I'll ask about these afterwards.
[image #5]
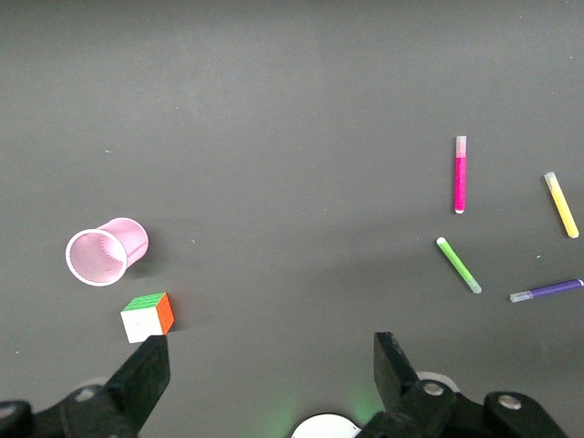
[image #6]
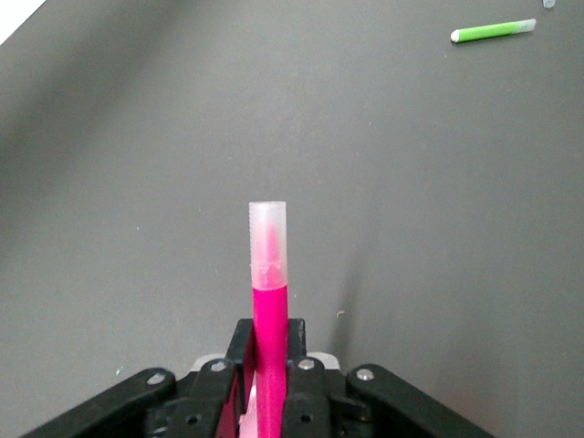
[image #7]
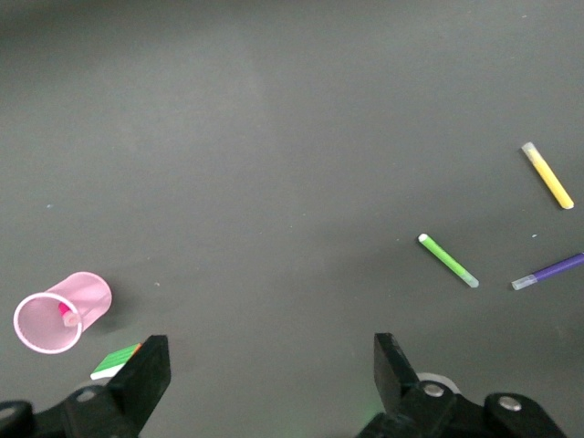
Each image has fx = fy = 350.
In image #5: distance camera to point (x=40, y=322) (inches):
26
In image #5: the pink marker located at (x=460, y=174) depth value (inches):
24
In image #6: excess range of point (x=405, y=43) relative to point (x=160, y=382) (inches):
16
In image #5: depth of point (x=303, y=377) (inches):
27
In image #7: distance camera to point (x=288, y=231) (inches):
22
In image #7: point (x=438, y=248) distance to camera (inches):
23
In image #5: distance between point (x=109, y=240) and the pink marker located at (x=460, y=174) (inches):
24
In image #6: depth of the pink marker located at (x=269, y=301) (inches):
6
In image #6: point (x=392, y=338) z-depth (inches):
13
